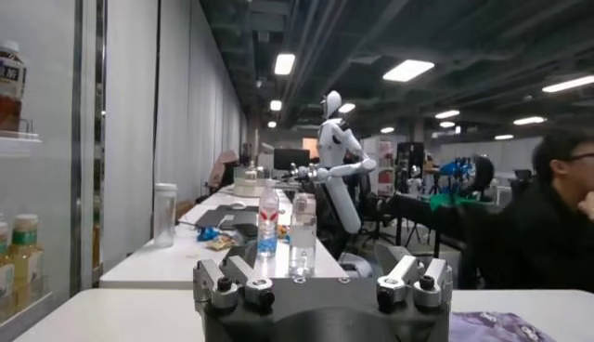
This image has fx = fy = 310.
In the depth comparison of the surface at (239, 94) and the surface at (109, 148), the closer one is the surface at (109, 148).
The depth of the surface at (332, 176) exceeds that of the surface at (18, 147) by 5.1 feet.
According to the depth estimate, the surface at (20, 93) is 2.1 feet from the camera.
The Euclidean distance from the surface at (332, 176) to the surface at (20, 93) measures 5.8 feet.
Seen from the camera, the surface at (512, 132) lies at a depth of 25.1 feet.
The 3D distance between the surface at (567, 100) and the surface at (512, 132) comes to 4.1 feet.
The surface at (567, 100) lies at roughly 23.4 feet from the camera.
